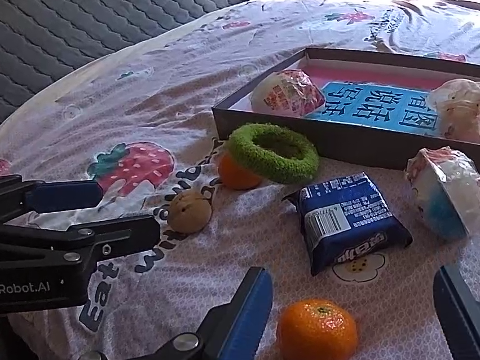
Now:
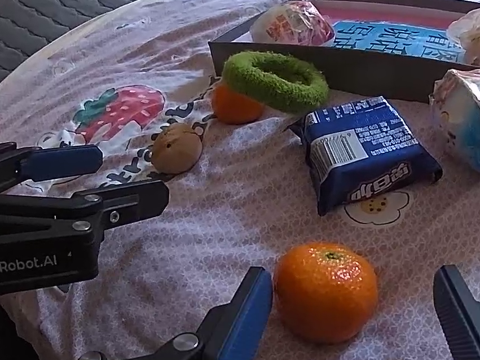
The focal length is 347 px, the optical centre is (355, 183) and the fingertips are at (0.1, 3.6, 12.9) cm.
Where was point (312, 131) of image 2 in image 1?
[305, 204]
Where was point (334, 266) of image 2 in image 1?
[323, 318]
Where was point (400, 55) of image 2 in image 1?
[382, 124]
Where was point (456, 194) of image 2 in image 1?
[423, 256]
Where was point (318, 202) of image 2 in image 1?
[311, 264]
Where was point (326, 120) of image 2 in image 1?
[317, 195]
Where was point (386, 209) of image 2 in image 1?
[366, 269]
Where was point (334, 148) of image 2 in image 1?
[324, 220]
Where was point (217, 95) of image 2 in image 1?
[222, 162]
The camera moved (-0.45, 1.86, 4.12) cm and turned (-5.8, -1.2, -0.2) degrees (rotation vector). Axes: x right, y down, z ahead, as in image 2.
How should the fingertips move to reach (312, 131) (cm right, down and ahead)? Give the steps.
Match in image 1: (305, 204)
Lens distortion: small
Corrected for the turn = (305, 204) rotated by (5.8, 1.2, 0.2) degrees = (312, 169)
Parallax in y = 169 - 131 = 38 px
Pixels from centre = 169 - 183 = -14 px
Depth = (focal length * move down - pixels from centre * move ahead) / parallax = (347 * 1.86 - (-14) * 4.12) / 38 = (645.42 - (-57.68)) / 38 = 703.1 / 38 = 18.5 cm
Right of the camera = (x - centre x) * depth / focal length = (312 - 355) * 18.5 / 347 = -2.3 cm
Down from the camera = (y - centre y) * depth / focal length = (131 - 183) * 18.5 / 347 = -2.8 cm
Offset = (right, down, depth) - fingertips = (-2.3, -2.8, 18.5) - (0.1, 3.6, 12.9) = (-2.4, -6.4, 5.6) cm
If I closed now, would that point be between the fingertips? no
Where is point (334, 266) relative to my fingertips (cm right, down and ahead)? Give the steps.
Match in image 1: (323, 318)
Lens distortion: too large to triangulate
Depth ≈ 12.3 cm
Right of the camera = (x - centre x) * depth / focal length = (334 - 355) * 12.3 / 347 = -0.7 cm
Down from the camera = (y - centre y) * depth / focal length = (266 - 183) * 12.3 / 347 = 2.9 cm
Offset = (right, down, depth) - fingertips = (-0.7, 2.9, 12.3) - (0.1, 3.6, 12.9) = (-0.8, -0.7, -0.6) cm
If I closed now, would that point be between the fingertips? yes
